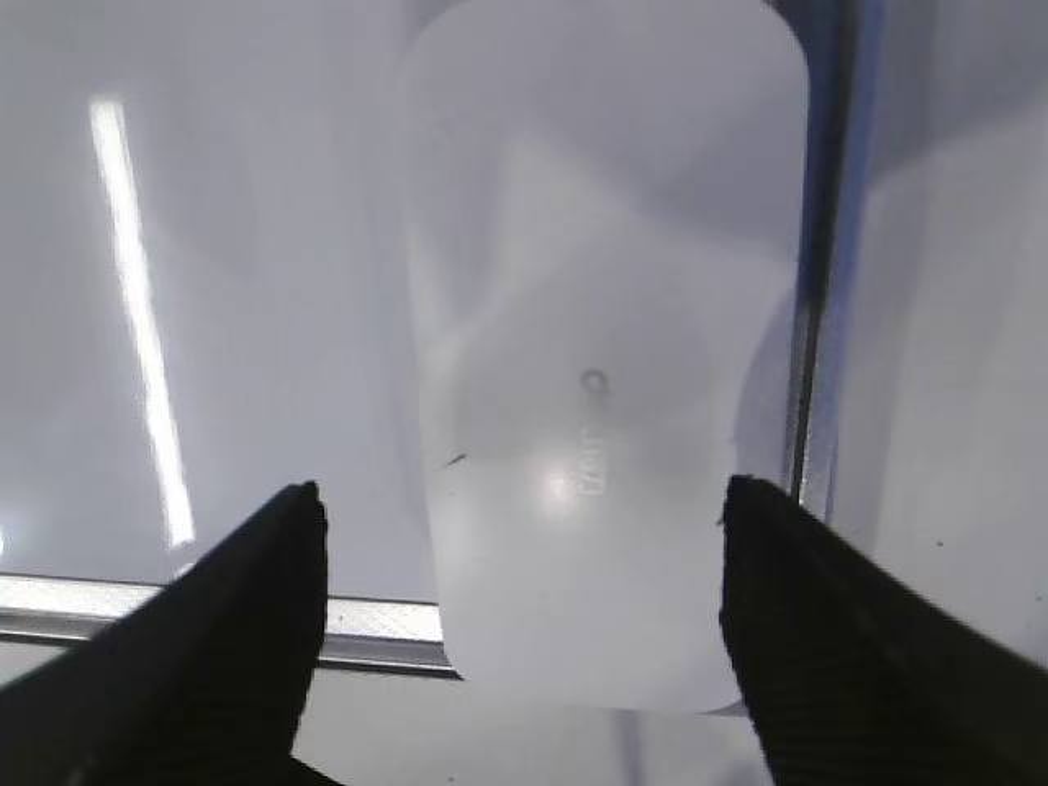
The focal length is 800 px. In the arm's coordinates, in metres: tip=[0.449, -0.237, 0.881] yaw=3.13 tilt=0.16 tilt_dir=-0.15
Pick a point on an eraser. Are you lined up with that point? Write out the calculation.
Eraser: at (598, 362)
Spot straight below the gripper: (537, 459)
Offset right in the picture ≈ 0.010 m
Offset up in the picture ≈ 0.018 m
Picture right, in the arm's axes = (cos(yaw), sin(yaw)) = (cos(3.13), sin(3.13)) = (-1.000, 0.012)
Picture up, in the arm's axes = (-sin(yaw), cos(yaw)) = (-0.012, -1.000)
Move = offset right · picture right + offset up · picture up = 0.010 · (-1.000, 0.012) + 0.018 · (-0.012, -1.000) = (-0.010, -0.018) m
Goal = tip + move = (0.449, -0.237) + (-0.010, -0.018) = (0.439, -0.255) m
Distance to move = √((-0.010)² + (-0.018)²) = 0.021 m
Lined up (within 0.02 m)? 0.021 ≥ 0.02, so no
